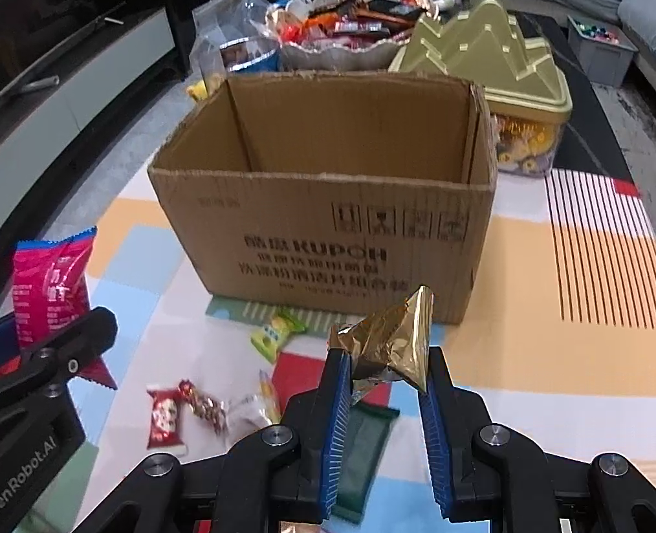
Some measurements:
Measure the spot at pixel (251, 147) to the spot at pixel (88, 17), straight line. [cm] 165.8 centimeters
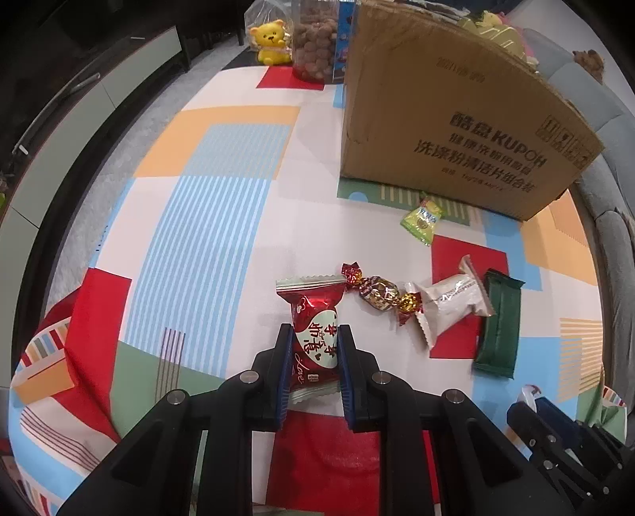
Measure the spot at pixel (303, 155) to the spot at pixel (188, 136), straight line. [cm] 14.9 centimeters
